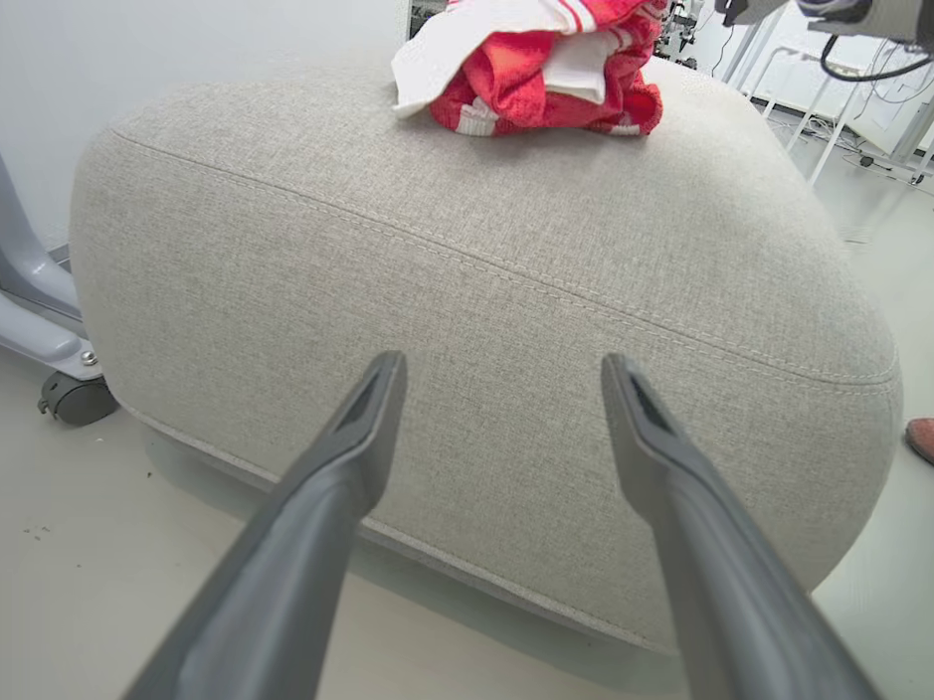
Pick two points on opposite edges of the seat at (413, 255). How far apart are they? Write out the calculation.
True span ≈ 48.4 cm
Opposite edges: (113, 126), (892, 461)
Apparent span = √((892 - 113)² + (461 - 126)²) = 848 px
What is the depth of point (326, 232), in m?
0.255
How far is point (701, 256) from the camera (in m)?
0.258
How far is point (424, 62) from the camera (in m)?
0.298
